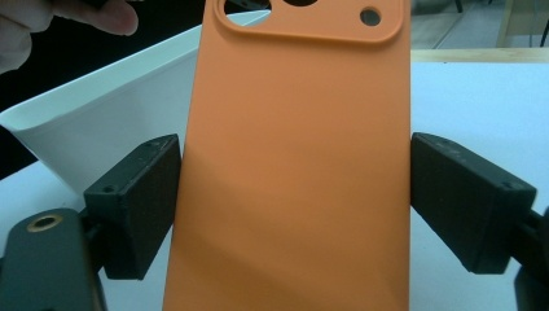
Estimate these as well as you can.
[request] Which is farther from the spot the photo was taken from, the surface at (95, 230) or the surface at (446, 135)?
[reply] The surface at (446, 135).
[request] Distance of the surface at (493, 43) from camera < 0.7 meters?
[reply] Nope.
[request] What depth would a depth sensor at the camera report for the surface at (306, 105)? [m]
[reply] 0.091 meters.
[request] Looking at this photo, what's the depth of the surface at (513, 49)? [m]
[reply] 0.362 meters.
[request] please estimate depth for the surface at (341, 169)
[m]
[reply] 0.087 meters.
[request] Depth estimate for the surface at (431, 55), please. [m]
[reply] 0.410 meters.
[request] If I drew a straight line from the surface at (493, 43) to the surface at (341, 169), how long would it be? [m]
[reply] 1.978 meters.
